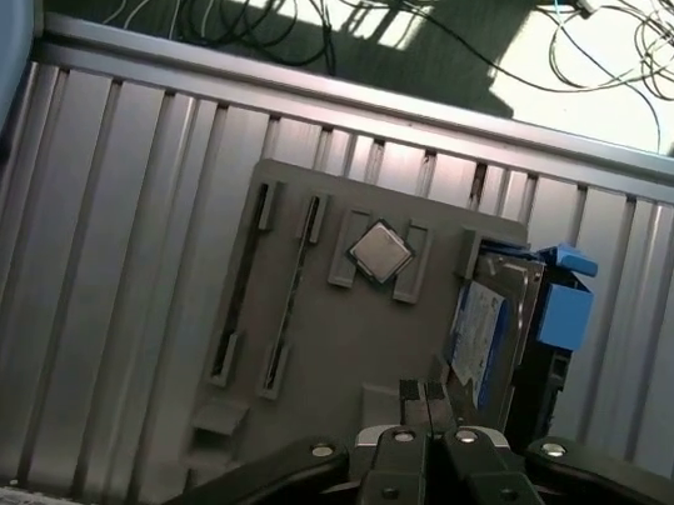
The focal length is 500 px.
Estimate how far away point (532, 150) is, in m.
0.380
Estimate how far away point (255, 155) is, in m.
0.369
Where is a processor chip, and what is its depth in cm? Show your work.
Position in the image: (379, 254)
Endpoints: (362, 271), (398, 236)
Apparent span = √((398 - 362)² + (271 - 236)²) = 50 px
Physical span ≈ 3.5 cm
Distance from the camera = focal length · physical span / apparent span = 500 · 3.5 / 50 = 35.0 cm
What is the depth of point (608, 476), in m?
0.101
